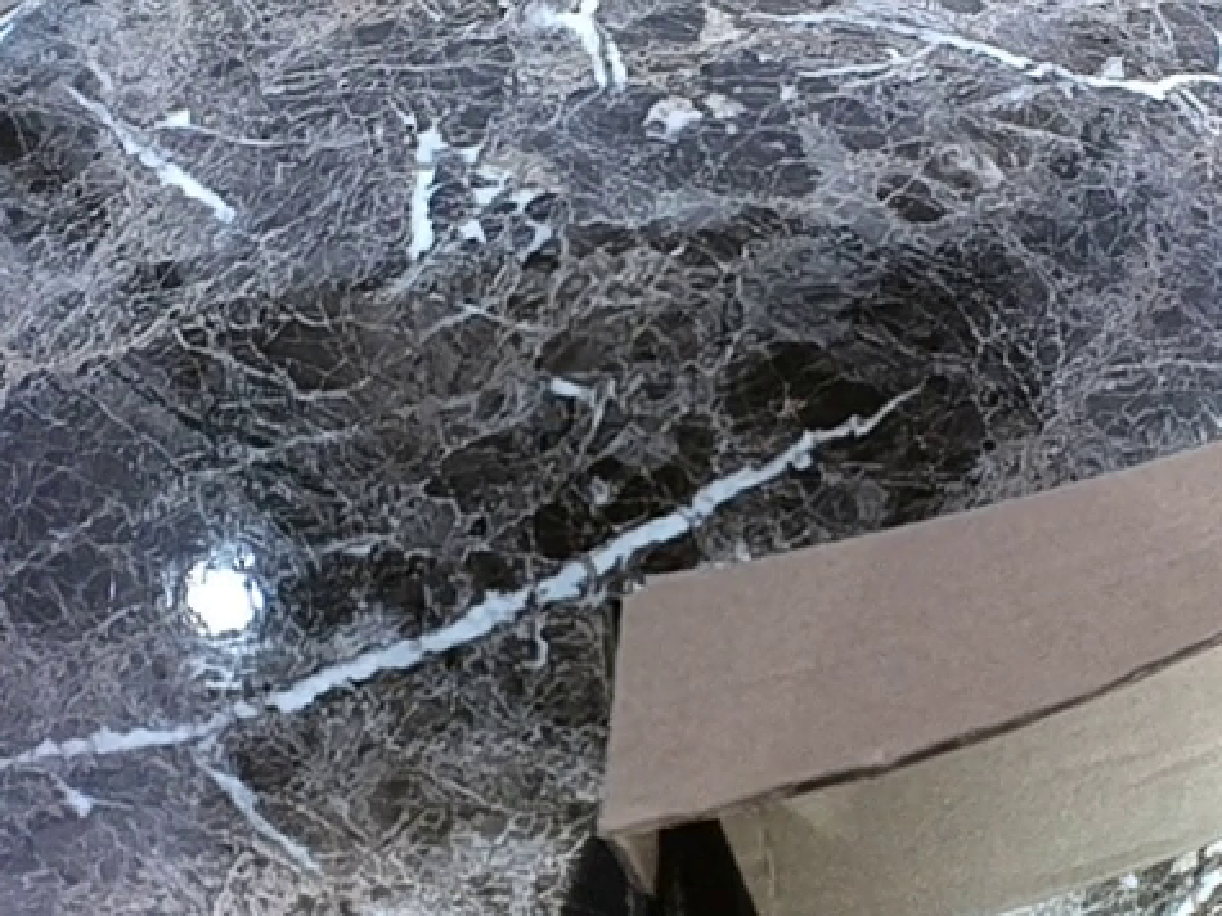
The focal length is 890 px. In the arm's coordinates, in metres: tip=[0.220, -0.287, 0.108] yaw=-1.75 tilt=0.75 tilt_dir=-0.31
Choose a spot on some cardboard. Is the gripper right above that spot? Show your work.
Cardboard: pixel (958, 716)
Where the gripper would land: (668, 827)
Error right in the picture: about 0.026 m
Error up in the picture: about 0.013 m
Picture right, in the arm's axes = (cos(yaw), sin(yaw)) = (cos(-1.75), sin(-1.75)) = (-0.178, -0.984)
Picture up, in the arm's axes = (-sin(yaw), cos(yaw)) = (0.984, -0.178)
Move = error right * picture right + error up * picture up = 0.026 * (-0.178, -0.984) + 0.013 * (0.984, -0.178) = (0.008, -0.028) m
Goal = tip + move = (0.220, -0.287) + (0.008, -0.028) = (0.228, -0.315) m
Distance to move = sqrt(0.008^2 + (-0.028)^2) = 0.029 m
Lined up (within 0.02 m)? 0.029 >= 0.02, so no
